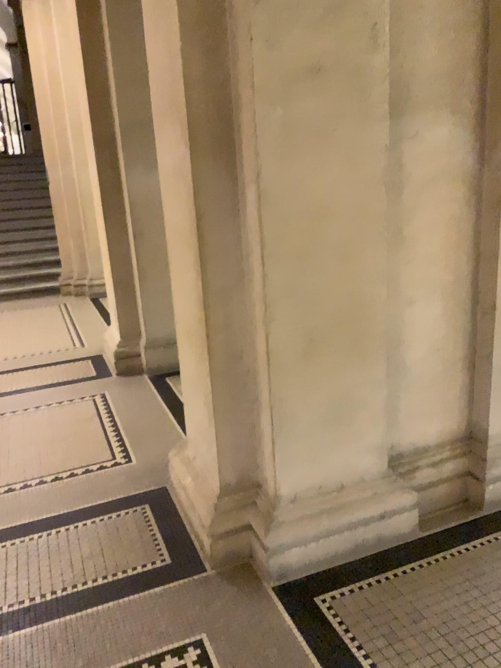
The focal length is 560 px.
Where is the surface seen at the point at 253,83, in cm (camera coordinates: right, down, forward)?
(1, -79, 182)

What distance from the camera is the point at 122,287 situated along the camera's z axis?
181 inches

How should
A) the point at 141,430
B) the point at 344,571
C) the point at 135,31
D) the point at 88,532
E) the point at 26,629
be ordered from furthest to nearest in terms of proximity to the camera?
the point at 135,31 > the point at 141,430 > the point at 88,532 > the point at 344,571 > the point at 26,629

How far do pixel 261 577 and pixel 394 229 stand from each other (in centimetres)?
146

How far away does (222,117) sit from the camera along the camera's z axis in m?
2.00

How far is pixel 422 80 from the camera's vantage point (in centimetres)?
215

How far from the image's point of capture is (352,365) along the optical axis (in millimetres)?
2227

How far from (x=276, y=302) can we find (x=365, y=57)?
91cm

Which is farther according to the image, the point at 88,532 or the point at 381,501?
the point at 88,532

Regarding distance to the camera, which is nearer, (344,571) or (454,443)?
(344,571)

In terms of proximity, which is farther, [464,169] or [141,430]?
[141,430]

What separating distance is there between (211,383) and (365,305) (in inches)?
26.6

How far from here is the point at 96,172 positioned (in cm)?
446

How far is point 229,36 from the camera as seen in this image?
6.26 ft

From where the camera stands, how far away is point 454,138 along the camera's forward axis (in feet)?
7.44

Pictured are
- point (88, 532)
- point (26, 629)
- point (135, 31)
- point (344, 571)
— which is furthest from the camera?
point (135, 31)

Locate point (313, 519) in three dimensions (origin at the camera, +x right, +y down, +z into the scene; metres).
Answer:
(0.26, 0.77, 2.24)

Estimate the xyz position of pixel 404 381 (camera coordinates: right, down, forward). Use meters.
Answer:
(0.68, 0.24, 2.45)

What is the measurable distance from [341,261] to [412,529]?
123 cm

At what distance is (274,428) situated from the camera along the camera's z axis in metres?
2.21

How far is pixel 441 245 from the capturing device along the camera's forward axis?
2.36m

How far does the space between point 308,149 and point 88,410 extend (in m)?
2.68

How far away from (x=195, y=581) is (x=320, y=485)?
63 cm
